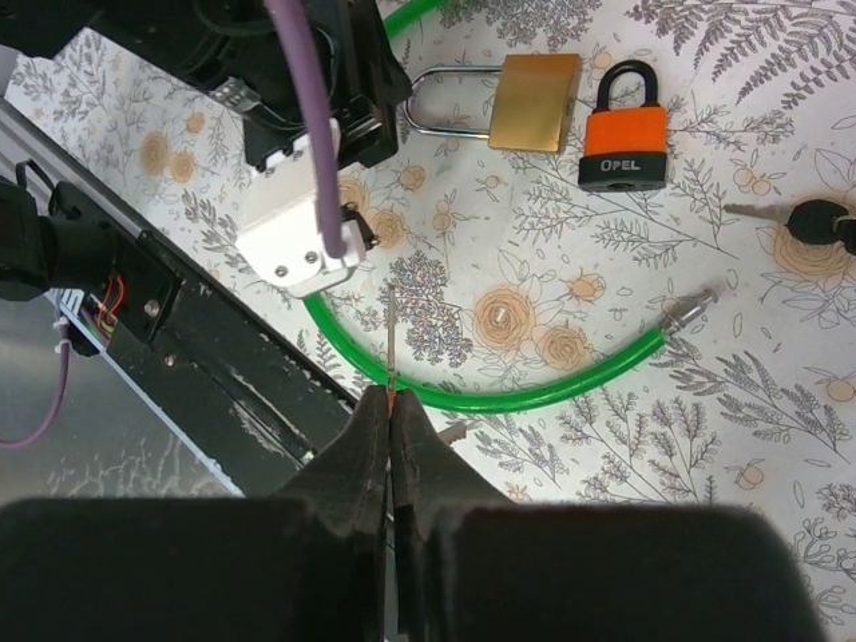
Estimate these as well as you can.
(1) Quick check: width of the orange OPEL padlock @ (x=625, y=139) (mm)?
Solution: approximately 40 millimeters
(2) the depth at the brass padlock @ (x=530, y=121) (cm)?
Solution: approximately 34.2 centimeters
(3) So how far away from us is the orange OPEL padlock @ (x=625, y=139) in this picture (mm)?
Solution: approximately 313 millimeters
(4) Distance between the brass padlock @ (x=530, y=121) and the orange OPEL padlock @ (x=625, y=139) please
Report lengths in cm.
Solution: approximately 5.7 centimeters
